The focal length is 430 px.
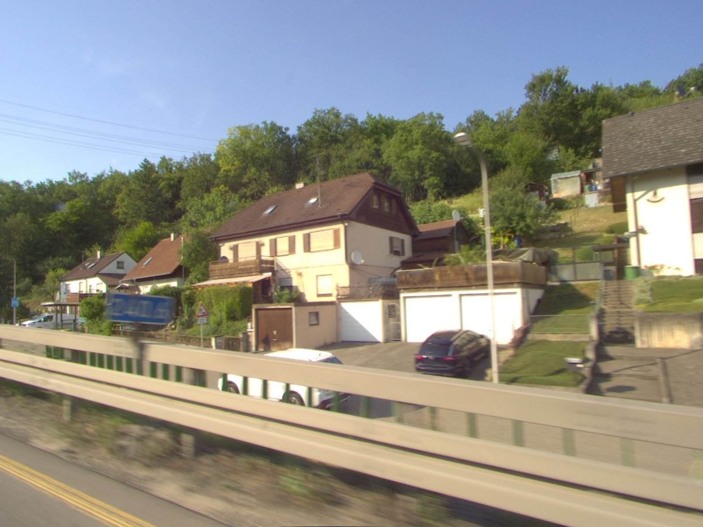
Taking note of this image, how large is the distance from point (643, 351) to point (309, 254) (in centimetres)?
1826

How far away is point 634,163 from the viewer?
79.0 feet

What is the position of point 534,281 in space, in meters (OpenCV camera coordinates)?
(8.99, 0.86, 21.77)

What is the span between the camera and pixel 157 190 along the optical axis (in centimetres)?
7491

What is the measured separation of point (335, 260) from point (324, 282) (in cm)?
158

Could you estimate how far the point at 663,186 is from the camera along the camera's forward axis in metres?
23.6

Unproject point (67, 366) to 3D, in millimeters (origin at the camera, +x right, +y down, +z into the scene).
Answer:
(-10964, 3818, 15980)

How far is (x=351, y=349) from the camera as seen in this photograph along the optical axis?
22.0 m

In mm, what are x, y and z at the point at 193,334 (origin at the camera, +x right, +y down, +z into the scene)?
(-9491, 4120, 25320)

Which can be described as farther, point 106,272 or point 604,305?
point 106,272

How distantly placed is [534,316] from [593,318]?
12.4 feet

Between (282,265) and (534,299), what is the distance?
15.8 m

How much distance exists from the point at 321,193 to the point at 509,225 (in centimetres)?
1466

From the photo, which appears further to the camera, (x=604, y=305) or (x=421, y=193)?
(x=421, y=193)

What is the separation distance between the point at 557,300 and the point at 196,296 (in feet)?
72.2

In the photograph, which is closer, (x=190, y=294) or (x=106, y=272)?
(x=190, y=294)

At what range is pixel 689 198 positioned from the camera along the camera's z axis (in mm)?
22948

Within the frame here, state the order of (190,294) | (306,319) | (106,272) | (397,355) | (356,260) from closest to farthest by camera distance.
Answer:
(397,355) < (306,319) < (356,260) < (190,294) < (106,272)

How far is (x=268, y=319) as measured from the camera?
23.1 metres

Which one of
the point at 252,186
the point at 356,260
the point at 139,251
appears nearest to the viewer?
the point at 356,260

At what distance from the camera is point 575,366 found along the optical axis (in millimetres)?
12884

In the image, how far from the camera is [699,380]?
43.5ft

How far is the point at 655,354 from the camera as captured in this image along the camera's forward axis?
15585mm
